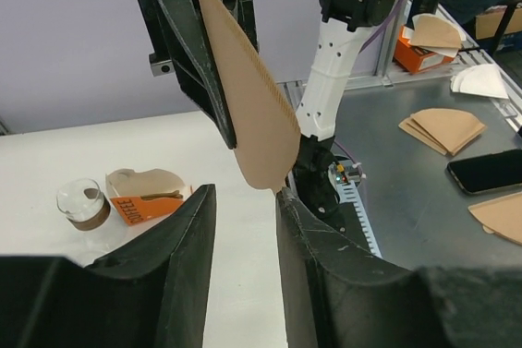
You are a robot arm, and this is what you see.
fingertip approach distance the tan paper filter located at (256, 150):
3 centimetres.
